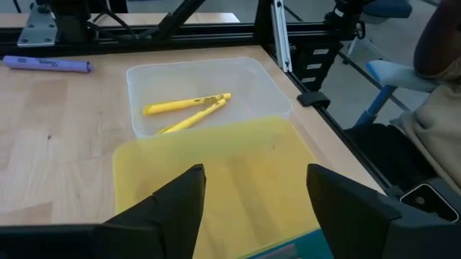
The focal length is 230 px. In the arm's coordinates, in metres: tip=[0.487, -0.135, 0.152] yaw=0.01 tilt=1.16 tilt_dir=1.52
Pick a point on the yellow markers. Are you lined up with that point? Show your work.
Yellow markers: pixel (186, 105)
Going straight down, the gripper lands: below the image
Error right in the image ≈ -0.064 m
Error up in the image ≈ 0.215 m
Image right, in the arm's axes = (cos(yaw), sin(yaw)) = (cos(0.01), sin(0.01)) = (1.000, 0.010)
Image up, in the arm's axes = (-sin(yaw), cos(yaw)) = (-0.010, 1.000)
Move = error right × image right + error up × image up = -0.064 × (1.000, 0.010) + 0.215 × (-0.010, 1.000) = (-0.066, 0.214) m
New position = tip + move = (0.487, -0.135) + (-0.066, 0.214) = (0.421, 0.079) m
Distance to move = √((-0.066)² + 0.214²) = 0.224 m
Lined up (within 0.02 m)? 0.224 ≥ 0.02, so no
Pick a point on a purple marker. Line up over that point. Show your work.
Purple marker: pixel (48, 64)
Going straight down, the gripper lands: below the image
Error right in the image ≈ -0.286 m
Error up in the image ≈ 0.269 m
Image right, in the arm's axes = (cos(yaw), sin(yaw)) = (cos(0.01), sin(0.01)) = (1.000, 0.010)
Image up, in the arm's axes = (-sin(yaw), cos(yaw)) = (-0.010, 1.000)
Move = error right × image right + error up × image up = -0.286 × (1.000, 0.010) + 0.269 × (-0.010, 1.000) = (-0.289, 0.266) m
New position = tip + move = (0.487, -0.135) + (-0.289, 0.266) = (0.198, 0.131) m
Distance to move = √((-0.289)² + 0.266²) = 0.393 m
Lined up already (within 0.02 m)? 0.393 ≥ 0.02, so no
